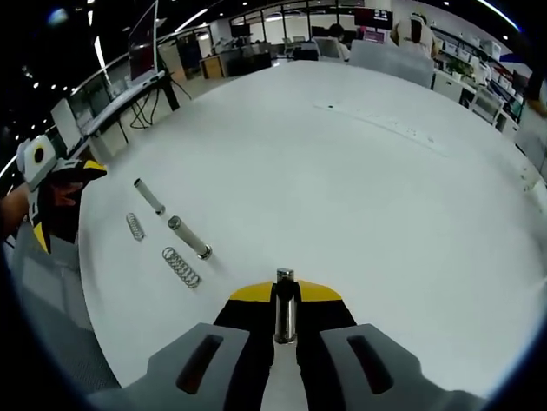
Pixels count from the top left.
**Can you estimate how far the surface at <366, 56> is from the surface at <412, 146> (centimetres)? A rough figure will do. Reply in plain English.**
Looks like 82 cm.

**Less than 13 cm from the camera: is that where the surface at <412, 146> is?**
nope

**Check: the surface at <193, 70> nearer than 200 cm to camera?**
nope

**which is deeper the surface at <366, 56> or the surface at <183, 112>
Reply in plain English.**
The surface at <366, 56>, by depth.

**Now determine: the surface at <229, 56> or the surface at <371, 176>, which is farther from the camera? Reply in plain English.**
The surface at <229, 56> sits farther back.

**I'd like the distance from the camera to the surface at <395, 322>. (Unit: centimetres) A rough figure will do. Reply in plain English.**
Approximately 11 cm.

**Roughly how far is the surface at <193, 70> from the surface at <395, 322> in the actual scene (centimetres)? A rough figure will do. Reply in plain English.**
They're about 625 cm apart.

